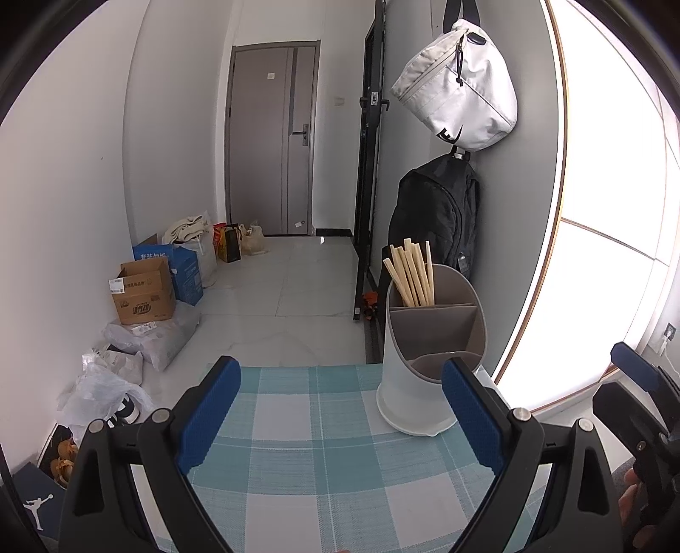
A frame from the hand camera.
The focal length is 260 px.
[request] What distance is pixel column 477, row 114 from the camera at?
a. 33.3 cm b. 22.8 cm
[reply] a
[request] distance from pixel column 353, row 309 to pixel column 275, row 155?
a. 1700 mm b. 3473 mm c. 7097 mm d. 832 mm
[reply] a
